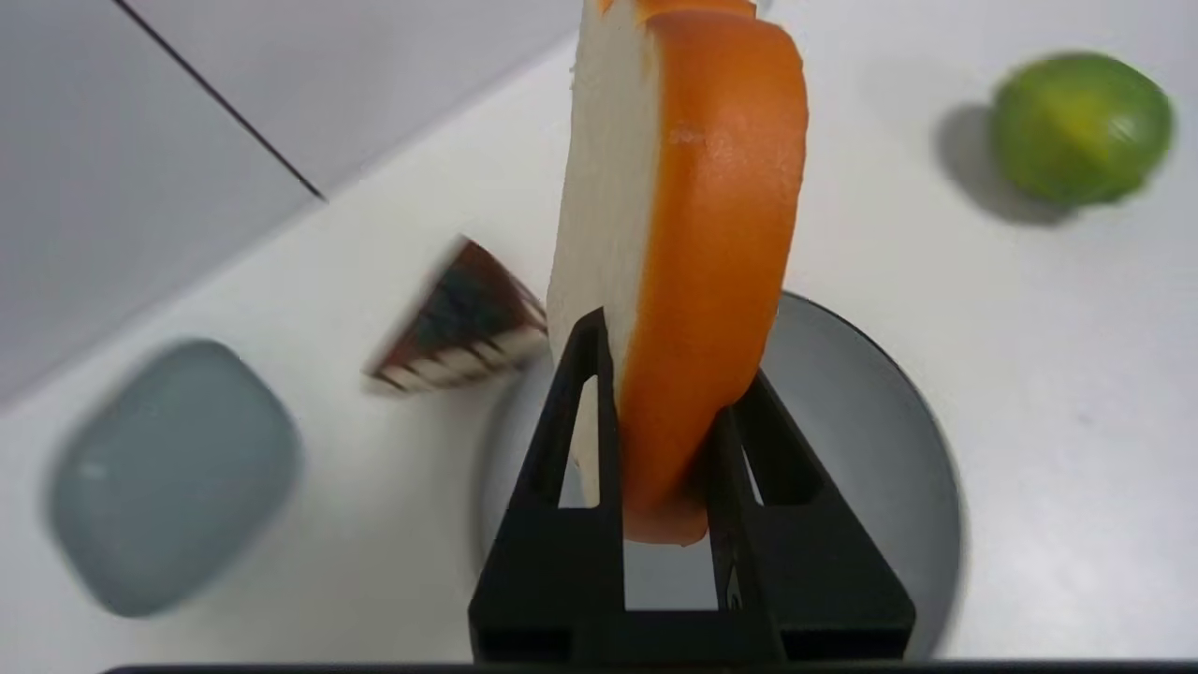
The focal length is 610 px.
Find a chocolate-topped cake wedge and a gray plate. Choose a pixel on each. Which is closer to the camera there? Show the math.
Chocolate-topped cake wedge: at (459, 322), depth ≈ 31.7 cm
Gray plate: at (869, 449), depth ≈ 28.6 cm
Depths: 28.6 < 31.7
Closer: gray plate
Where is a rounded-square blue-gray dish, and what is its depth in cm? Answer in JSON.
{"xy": [172, 474], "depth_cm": 35.6}
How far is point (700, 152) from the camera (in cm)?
7.8
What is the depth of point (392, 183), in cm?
41.7
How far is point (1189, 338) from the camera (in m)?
0.290
